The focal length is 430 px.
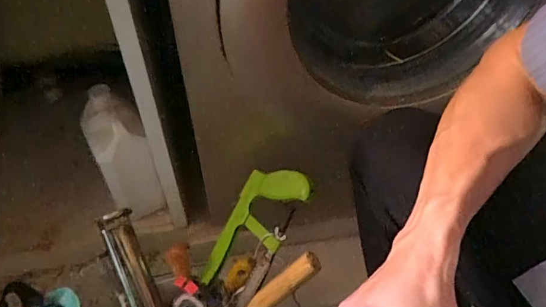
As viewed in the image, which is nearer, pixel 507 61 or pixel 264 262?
pixel 507 61

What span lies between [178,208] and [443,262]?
2.012 ft

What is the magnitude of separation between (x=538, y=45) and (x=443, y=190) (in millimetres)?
143

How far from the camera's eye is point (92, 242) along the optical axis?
816mm

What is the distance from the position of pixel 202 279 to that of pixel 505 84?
48.4 centimetres

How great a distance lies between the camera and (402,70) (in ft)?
2.169

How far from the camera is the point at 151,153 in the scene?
28.95 inches

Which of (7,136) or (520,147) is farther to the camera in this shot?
(7,136)

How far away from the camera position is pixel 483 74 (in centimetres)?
41.3

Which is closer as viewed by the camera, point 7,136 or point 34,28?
point 34,28

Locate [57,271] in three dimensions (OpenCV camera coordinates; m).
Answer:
(-0.410, 0.225, 0.797)

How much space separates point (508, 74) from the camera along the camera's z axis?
39.4 centimetres

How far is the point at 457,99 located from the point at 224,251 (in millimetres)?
395

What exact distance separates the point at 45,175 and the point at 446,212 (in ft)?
2.270

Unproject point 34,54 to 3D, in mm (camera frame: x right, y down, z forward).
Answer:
(-352, -146, 621)

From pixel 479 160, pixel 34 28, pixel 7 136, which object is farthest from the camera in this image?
pixel 7 136

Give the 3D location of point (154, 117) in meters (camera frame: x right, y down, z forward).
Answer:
(-0.190, -0.057, 0.676)

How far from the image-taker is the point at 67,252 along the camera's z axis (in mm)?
801

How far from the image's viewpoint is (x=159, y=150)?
2.415ft

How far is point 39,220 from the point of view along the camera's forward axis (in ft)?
2.554

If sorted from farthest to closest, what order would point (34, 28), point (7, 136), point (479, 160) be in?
point (7, 136) → point (34, 28) → point (479, 160)

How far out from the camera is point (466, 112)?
393 millimetres

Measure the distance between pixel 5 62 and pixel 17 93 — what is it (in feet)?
0.205
